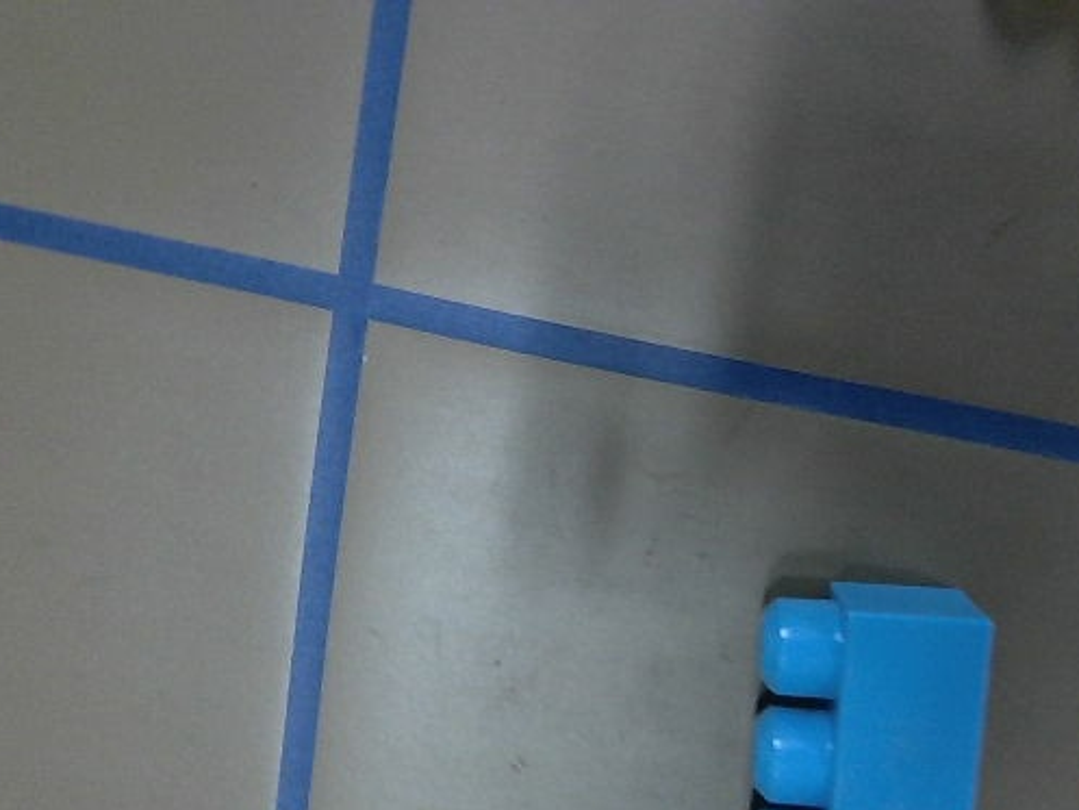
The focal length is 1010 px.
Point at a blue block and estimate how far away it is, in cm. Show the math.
Pixel: (886, 763)
Endpoints: (753, 752), (980, 773)
Size in the image = √((980 − 753)² + (773 − 752)²) = 228 px
Actual size ≈ 5.8 cm
Depth = focal length × actual size ÷ size in the image = 1010 × 5.8 ÷ 228 = 25.7 cm
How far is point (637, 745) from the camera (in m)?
0.286
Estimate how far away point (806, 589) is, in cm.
27.5
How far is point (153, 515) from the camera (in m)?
0.282
